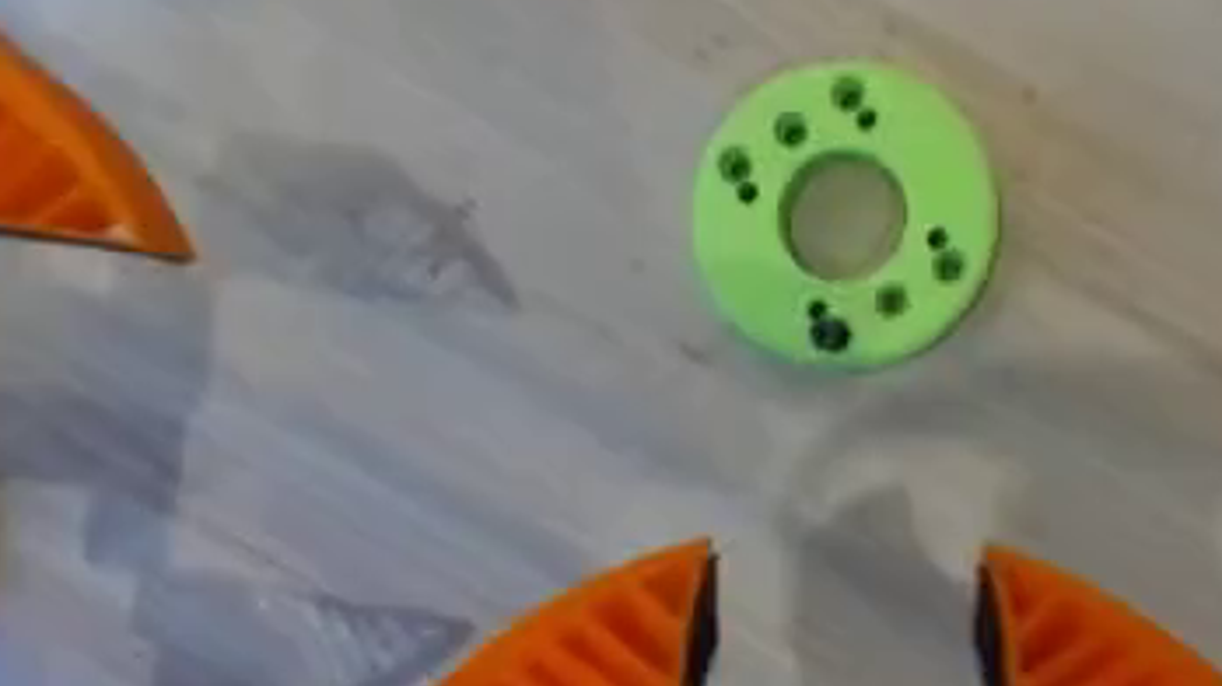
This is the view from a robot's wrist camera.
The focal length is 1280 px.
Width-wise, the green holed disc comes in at 8.8 cm.
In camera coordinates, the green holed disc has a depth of 36.9 cm.
